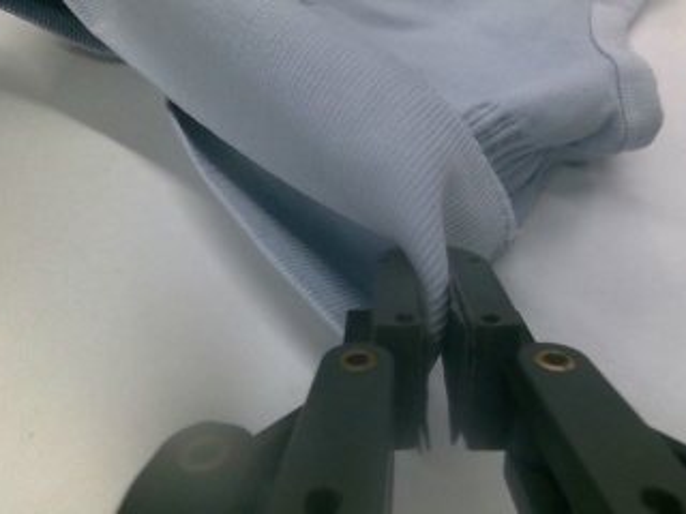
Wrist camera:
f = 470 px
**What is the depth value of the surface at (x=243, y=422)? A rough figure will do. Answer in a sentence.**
The distance from the camera to the surface at (x=243, y=422) is 0.12 m.

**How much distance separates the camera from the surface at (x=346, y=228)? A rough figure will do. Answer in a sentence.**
Looking through the camera, the surface at (x=346, y=228) is about 0.12 m away.

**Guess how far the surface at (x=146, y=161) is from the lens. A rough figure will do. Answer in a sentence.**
Measured from the camera, the surface at (x=146, y=161) is 0.18 m away.

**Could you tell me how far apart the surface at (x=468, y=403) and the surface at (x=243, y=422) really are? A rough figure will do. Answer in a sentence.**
As the crow flies, the surface at (x=468, y=403) to the surface at (x=243, y=422) is 0.07 m.

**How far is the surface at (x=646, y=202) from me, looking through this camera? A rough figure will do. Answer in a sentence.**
In this image, the depth of the surface at (x=646, y=202) is roughly 0.16 m.

